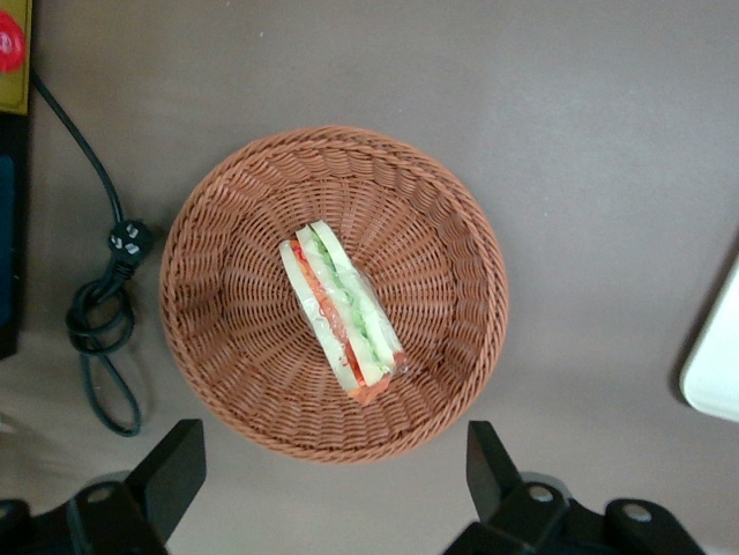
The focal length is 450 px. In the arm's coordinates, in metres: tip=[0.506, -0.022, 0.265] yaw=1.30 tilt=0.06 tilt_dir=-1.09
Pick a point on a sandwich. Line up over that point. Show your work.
Sandwich: at (341, 312)
Spot straight below the gripper: (365, 304)
Gap right in the image ≈ -0.018 m
Gap up in the image ≈ -0.005 m
Image right, in the arm's axes = (cos(yaw), sin(yaw)) = (cos(1.30), sin(1.30)) = (0.267, 0.964)
Image up, in the arm's axes = (-sin(yaw), cos(yaw)) = (-0.964, 0.267)
Move = gap right * image right + gap up * image up = -0.018 * (0.267, 0.964) + (-0.005) * (-0.964, 0.267) = (0.000, -0.019) m
Target = tip + move = (0.506, -0.022) + (0.000, -0.019) = (0.506, -0.041) m
Length of the move = sqrt(0.000^2 + (-0.019)^2) = 0.019 m
Already lined up (within 0.02 m)? 0.019 < 0.02, so yes
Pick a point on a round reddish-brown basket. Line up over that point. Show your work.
Round reddish-brown basket: at (230, 230)
Spot straight below the gripper: (365, 304)
Gap right in the image ≈ -0.125 m
Gap up in the image ≈ 0.050 m
Image right, in the arm's axes = (cos(yaw), sin(yaw)) = (cos(1.30), sin(1.30)) = (0.267, 0.964)
Image up, in the arm's axes = (-sin(yaw), cos(yaw)) = (-0.964, 0.267)
Move = gap right * image right + gap up * image up = -0.125 * (0.267, 0.964) + 0.050 * (-0.964, 0.267) = (-0.082, -0.107) m
Target = tip + move = (0.506, -0.022) + (-0.082, -0.107) = (0.424, -0.129) m
Length of the move = sqrt((-0.082)^2 + (-0.107)^2) = 0.135 m
Already lined up (within 0.02 m)? 0.135 >= 0.02, so no
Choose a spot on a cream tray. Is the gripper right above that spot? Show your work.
Cream tray: at (716, 365)
Spot straight below the gripper: (365, 304)
Gap right in the image ≈ 0.332 m
Gap up in the image ≈ -0.082 m
Image right, in the arm's axes = (cos(yaw), sin(yaw)) = (cos(1.30), sin(1.30)) = (0.267, 0.964)
Image up, in the arm's axes = (-sin(yaw), cos(yaw)) = (-0.964, 0.267)
Move = gap right * image right + gap up * image up = 0.332 * (0.267, 0.964) + (-0.082) * (-0.964, 0.267) = (0.168, 0.298) m
Target = tip + move = (0.506, -0.022) + (0.168, 0.298) = (0.674, 0.276) m
Length of the move = sqrt(0.168^2 + 0.298^2) = 0.342 m
Lined up (within 0.02 m)? 0.342 >= 0.02, so no
